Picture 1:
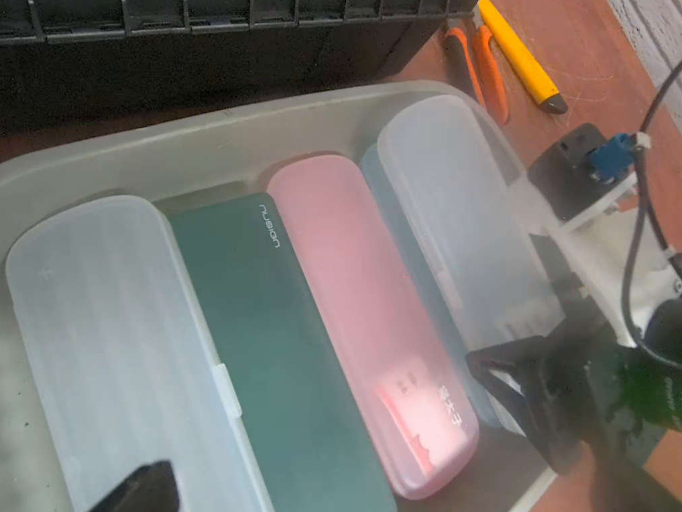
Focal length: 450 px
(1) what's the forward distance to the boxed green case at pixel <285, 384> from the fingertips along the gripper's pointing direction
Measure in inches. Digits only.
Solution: 4.9
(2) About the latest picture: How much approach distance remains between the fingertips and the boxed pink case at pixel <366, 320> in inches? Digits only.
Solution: 7.1
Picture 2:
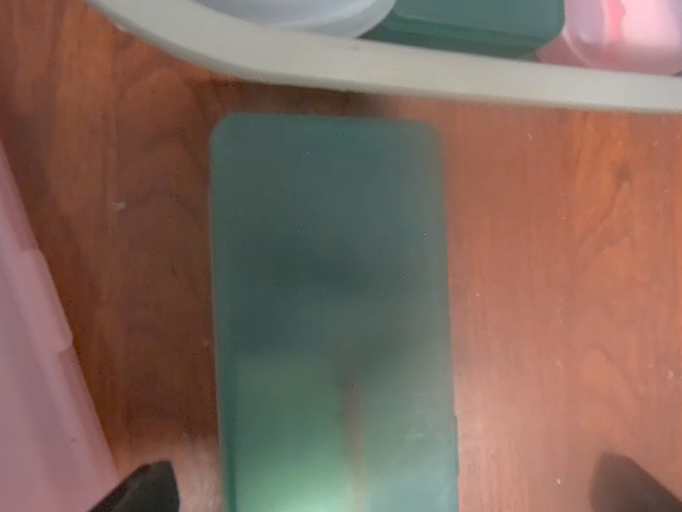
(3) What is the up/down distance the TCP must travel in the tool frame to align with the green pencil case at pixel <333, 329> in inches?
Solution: 0.1 up
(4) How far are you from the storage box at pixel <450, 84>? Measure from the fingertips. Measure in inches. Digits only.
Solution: 3.1
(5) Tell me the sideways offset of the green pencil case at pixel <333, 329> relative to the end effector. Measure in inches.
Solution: 0.6 left
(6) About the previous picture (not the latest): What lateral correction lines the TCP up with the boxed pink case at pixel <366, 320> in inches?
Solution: 0.6 left
